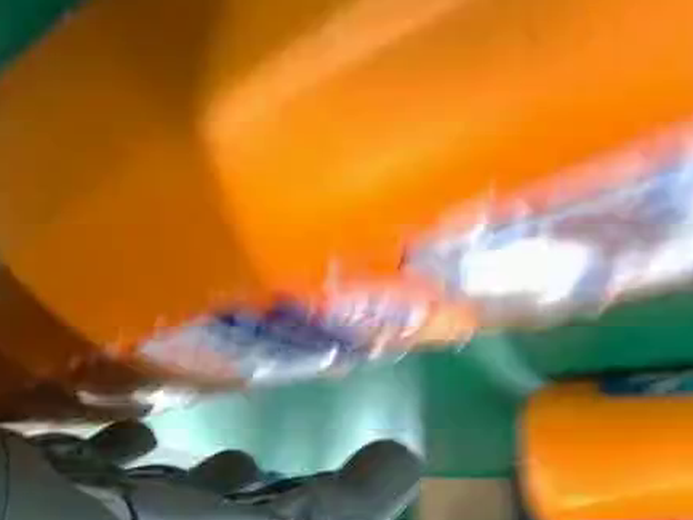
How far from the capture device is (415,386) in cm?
37.9

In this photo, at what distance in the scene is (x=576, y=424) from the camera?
34.1 centimetres

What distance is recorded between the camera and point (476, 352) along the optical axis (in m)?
0.321

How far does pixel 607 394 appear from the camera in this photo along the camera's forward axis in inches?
13.43

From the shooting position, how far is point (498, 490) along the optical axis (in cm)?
80.4

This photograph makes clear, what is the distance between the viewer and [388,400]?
1.346ft

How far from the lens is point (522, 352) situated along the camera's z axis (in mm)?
321
